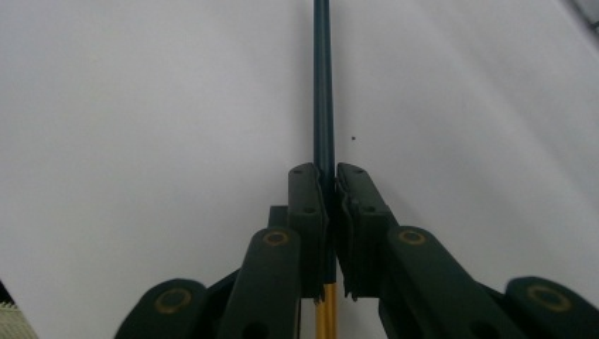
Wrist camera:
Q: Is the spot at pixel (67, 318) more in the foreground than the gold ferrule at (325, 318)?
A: No
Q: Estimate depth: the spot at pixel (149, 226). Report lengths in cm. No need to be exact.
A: Depth: 12 centimeters.
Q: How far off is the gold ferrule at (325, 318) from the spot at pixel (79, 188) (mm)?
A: Roughly 109 millimeters.
